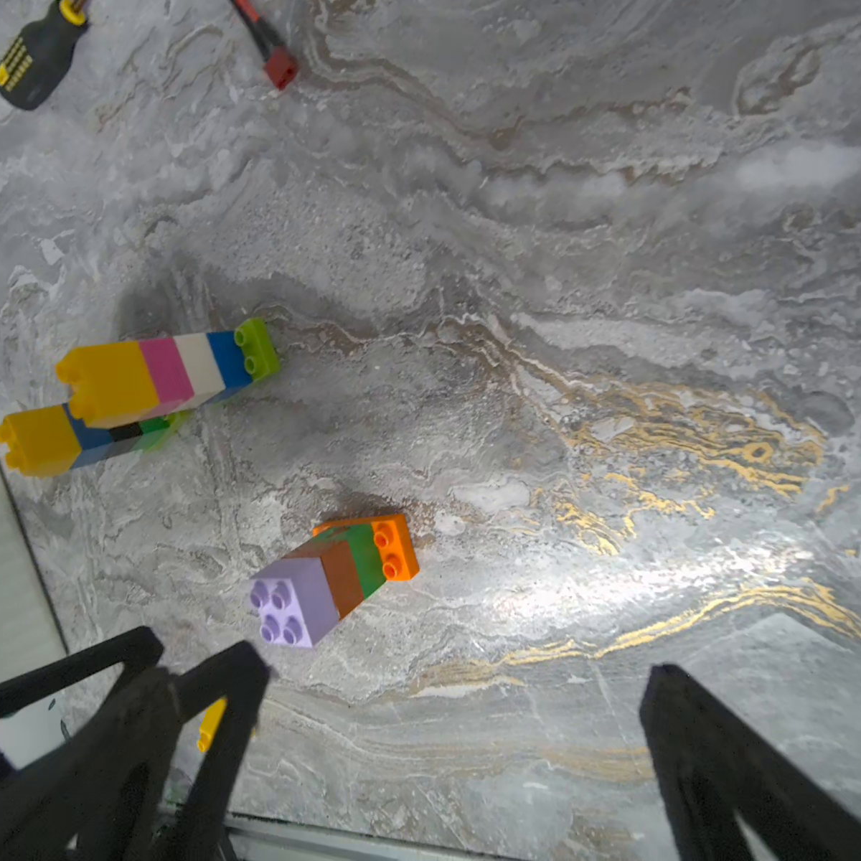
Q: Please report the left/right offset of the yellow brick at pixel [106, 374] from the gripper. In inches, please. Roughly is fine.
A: left 6in
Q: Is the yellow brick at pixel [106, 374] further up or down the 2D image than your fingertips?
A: up
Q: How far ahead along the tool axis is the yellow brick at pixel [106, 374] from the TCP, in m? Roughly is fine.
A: 0.14m
